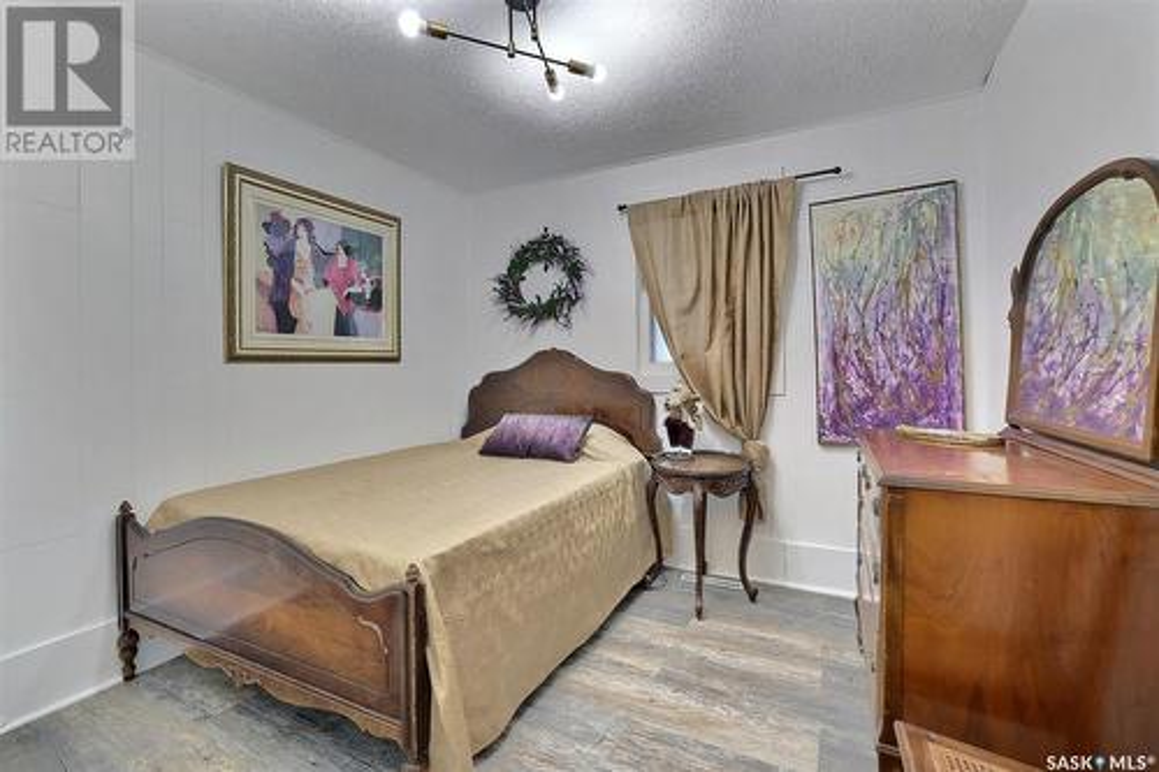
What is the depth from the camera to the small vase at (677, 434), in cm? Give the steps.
Opposite edges: (678, 416), (678, 449)
Actual size across the view ≈ 19.6 cm
Size in the image = 449 - 416 = 33 px
Focal length ≈ 520 px
Depth = focal length · actual size / size in the image = 520 · 19.6 / 33 = 308.8 cm
